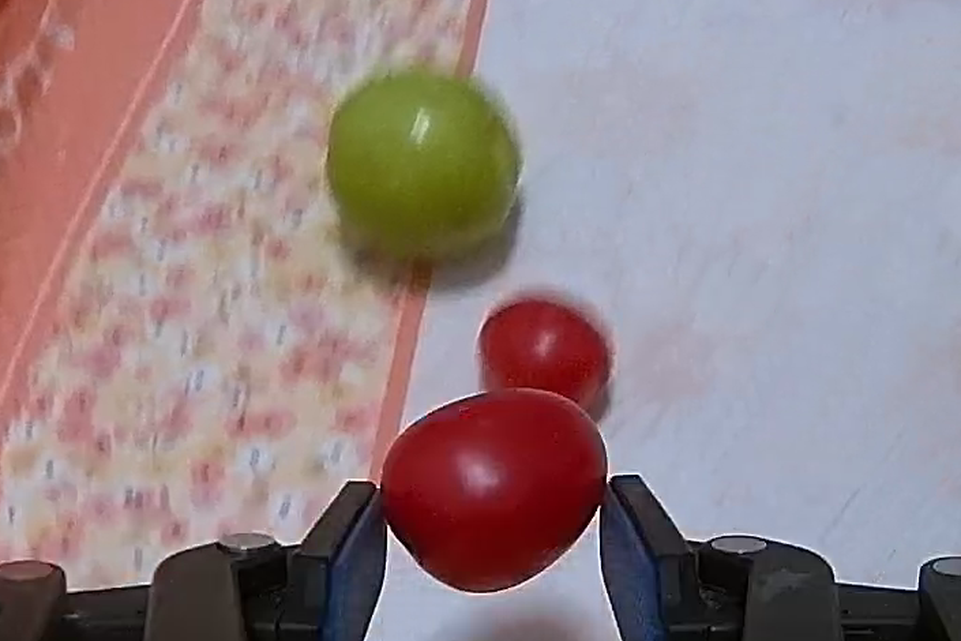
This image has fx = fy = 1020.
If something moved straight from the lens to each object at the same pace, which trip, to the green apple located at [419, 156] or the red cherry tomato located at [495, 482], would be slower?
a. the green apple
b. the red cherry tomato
a

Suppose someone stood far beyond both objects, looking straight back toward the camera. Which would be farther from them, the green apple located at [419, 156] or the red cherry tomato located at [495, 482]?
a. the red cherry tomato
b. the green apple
a

